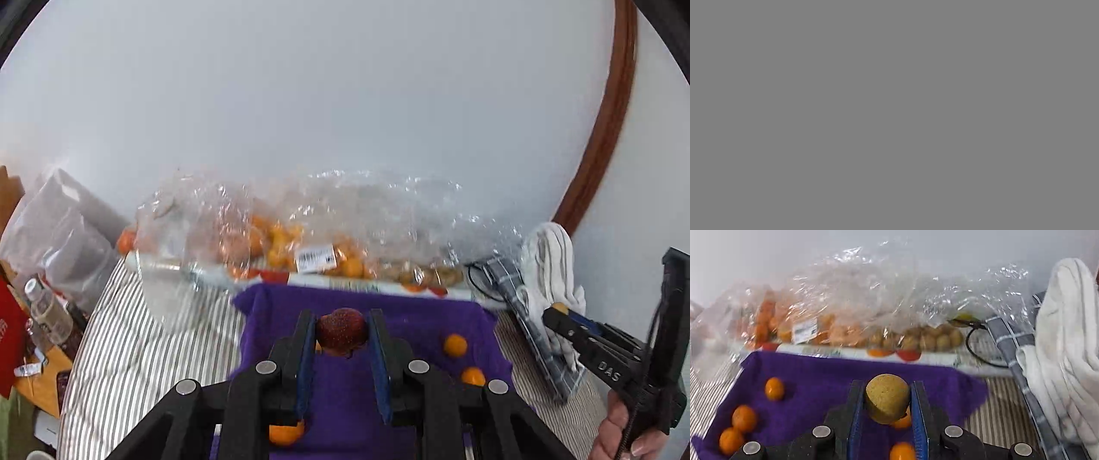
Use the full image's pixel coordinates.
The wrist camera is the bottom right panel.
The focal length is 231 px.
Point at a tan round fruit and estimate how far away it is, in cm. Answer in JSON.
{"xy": [887, 398], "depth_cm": 10.8}
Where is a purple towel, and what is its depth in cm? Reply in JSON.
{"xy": [816, 385], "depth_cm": 33.2}
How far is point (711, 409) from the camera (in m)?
0.306
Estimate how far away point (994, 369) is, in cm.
30.2
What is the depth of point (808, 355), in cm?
34.0
